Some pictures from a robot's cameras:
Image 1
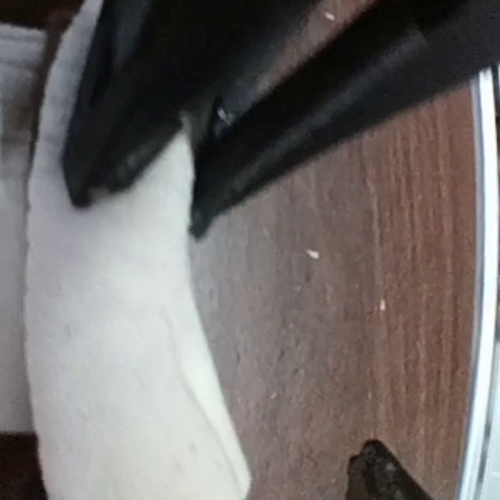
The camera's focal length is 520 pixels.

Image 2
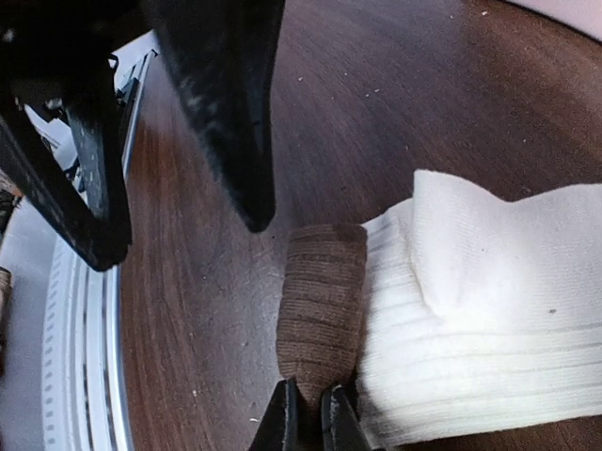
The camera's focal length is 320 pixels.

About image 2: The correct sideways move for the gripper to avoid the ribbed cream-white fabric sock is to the left.
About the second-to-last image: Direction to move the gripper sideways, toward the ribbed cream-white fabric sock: left.
